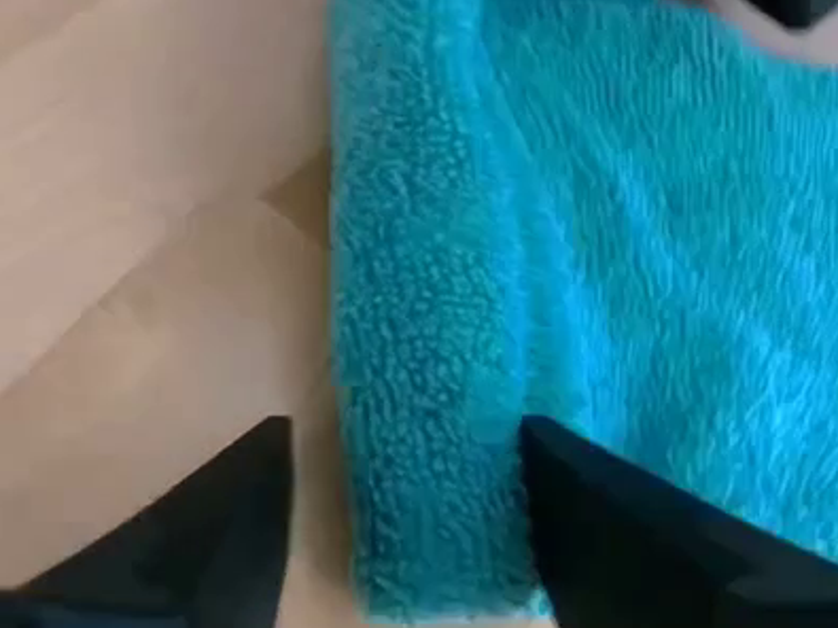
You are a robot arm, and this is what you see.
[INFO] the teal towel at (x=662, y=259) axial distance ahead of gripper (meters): 0.04
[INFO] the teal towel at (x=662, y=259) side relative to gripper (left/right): right
